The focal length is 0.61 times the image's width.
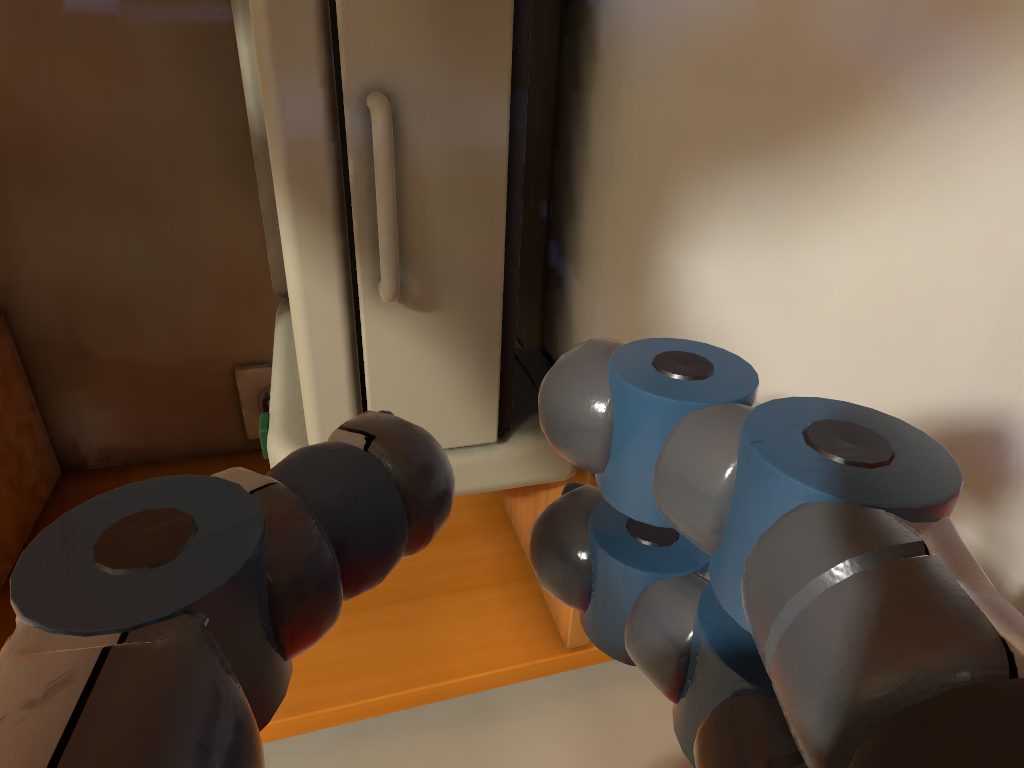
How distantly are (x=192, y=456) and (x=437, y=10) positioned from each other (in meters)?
0.57

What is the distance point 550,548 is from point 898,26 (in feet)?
0.45

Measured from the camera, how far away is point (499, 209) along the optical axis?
0.30m

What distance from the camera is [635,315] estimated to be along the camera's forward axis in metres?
0.28

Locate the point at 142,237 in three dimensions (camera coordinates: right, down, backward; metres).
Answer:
(-0.327, -0.129, -0.563)

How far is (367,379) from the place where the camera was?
322 millimetres

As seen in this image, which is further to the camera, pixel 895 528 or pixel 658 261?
pixel 658 261

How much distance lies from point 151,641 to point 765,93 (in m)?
0.20

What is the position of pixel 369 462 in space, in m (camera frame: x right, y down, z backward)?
(-0.021, 0.012, -0.095)

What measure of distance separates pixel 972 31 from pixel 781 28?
0.06m

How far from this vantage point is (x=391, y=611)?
50.8cm

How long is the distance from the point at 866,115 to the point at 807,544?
133 mm

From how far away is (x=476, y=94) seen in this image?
272 mm

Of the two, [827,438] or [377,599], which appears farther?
[377,599]

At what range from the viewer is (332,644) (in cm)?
47.8

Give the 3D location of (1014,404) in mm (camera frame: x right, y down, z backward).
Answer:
(99, 4, -126)

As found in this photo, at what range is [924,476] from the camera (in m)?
0.07

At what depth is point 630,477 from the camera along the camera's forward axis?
9.2cm

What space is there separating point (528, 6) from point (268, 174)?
0.29m

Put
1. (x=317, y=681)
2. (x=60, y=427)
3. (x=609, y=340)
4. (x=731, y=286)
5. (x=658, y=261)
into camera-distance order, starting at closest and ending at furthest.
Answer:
(x=609, y=340) < (x=731, y=286) < (x=658, y=261) < (x=317, y=681) < (x=60, y=427)

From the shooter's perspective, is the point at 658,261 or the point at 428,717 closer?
the point at 658,261

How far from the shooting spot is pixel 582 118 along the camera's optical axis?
30.9 cm

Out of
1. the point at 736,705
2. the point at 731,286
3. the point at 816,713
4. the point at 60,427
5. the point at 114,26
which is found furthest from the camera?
the point at 60,427
